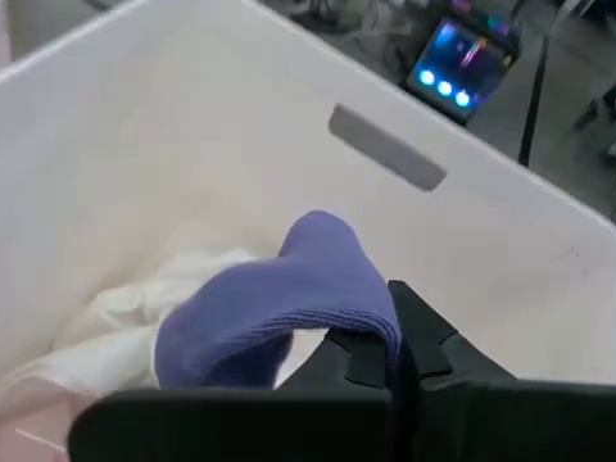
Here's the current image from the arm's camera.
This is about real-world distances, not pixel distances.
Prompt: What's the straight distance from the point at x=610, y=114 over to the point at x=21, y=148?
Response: 373.0 centimetres

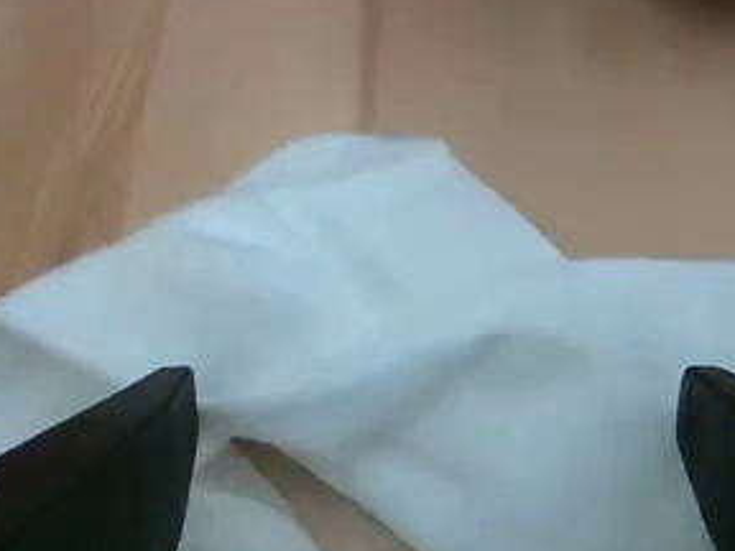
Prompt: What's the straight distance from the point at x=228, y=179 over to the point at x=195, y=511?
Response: 6.3 centimetres

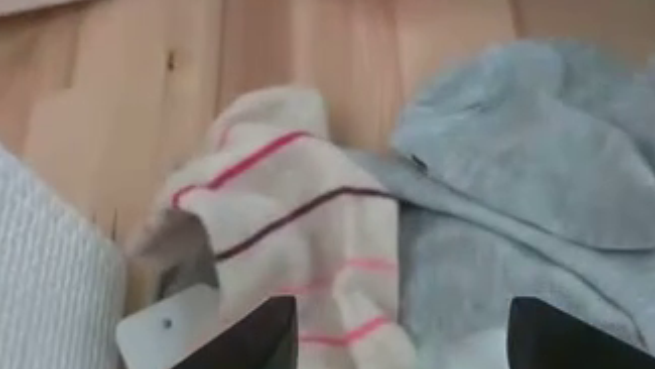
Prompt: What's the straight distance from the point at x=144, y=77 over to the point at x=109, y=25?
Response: 4.3 centimetres

